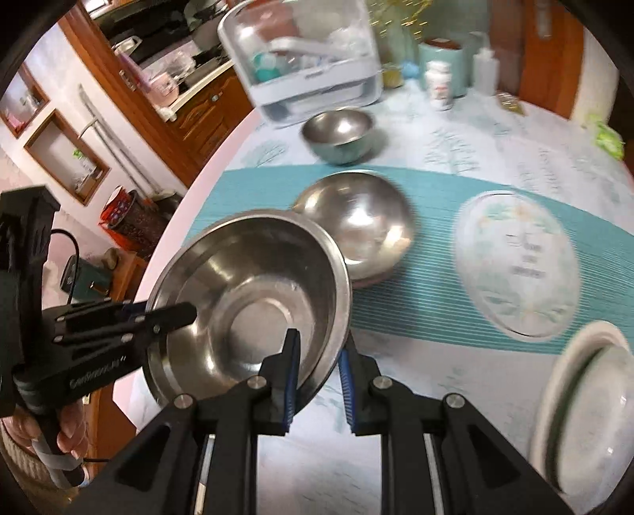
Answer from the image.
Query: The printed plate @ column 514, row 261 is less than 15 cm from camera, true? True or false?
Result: False.
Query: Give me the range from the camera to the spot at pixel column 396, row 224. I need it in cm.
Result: 21.7
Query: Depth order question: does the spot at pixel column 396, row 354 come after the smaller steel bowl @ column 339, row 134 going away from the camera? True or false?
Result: False.
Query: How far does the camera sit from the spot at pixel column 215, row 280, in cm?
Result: 17.3
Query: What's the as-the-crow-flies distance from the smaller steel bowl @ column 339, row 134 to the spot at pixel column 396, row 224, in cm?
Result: 20.8
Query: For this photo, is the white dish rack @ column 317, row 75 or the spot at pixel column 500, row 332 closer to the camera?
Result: spot at pixel column 500, row 332
